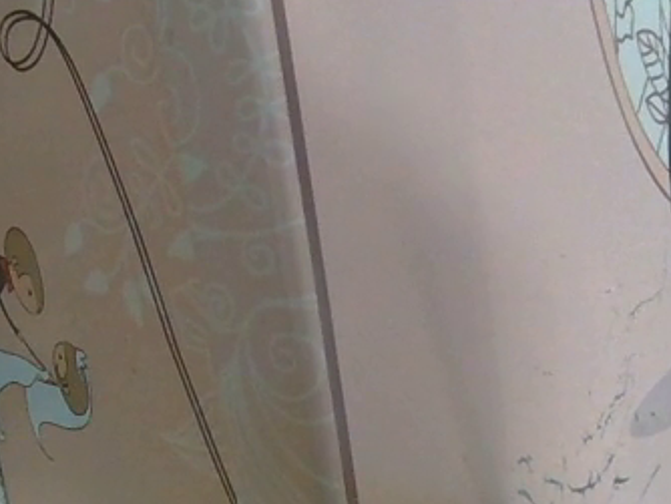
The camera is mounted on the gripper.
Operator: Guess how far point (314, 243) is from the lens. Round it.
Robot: About 8 cm
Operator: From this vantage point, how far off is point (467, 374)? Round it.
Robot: About 9 cm
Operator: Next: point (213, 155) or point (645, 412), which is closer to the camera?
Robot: Point (213, 155)
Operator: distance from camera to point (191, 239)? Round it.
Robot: About 8 cm
